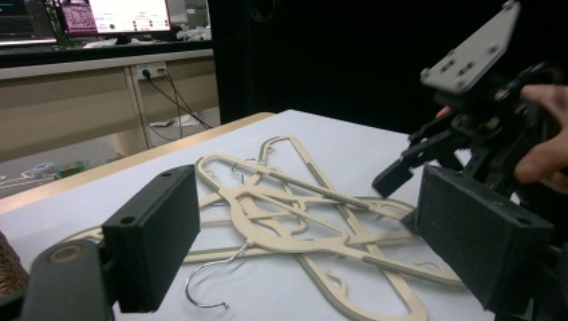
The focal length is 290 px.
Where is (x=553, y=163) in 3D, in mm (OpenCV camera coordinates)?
(185, 2, 198)

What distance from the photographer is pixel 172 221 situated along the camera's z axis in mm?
80

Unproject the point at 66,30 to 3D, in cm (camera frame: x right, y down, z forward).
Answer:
(-118.4, -71.1, 156.5)

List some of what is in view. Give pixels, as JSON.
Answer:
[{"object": "hangers", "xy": [281, 214]}]

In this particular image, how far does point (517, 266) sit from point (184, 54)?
1.77 metres

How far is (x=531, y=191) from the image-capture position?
0.23 meters

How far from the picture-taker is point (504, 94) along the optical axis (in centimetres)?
21.0

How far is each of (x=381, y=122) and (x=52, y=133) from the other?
1520 millimetres

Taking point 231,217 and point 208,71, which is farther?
point 208,71

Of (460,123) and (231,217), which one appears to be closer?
(460,123)

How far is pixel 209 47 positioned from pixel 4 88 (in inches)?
34.69

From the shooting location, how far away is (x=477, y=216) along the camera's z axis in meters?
0.07

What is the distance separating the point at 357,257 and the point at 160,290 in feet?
0.81

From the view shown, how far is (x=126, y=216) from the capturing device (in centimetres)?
6.8

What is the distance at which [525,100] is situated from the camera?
217 mm

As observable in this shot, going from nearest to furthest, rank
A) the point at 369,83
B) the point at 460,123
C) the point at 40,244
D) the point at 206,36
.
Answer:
the point at 460,123, the point at 40,244, the point at 369,83, the point at 206,36

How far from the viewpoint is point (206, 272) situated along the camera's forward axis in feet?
0.91

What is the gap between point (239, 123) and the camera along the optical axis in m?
0.73
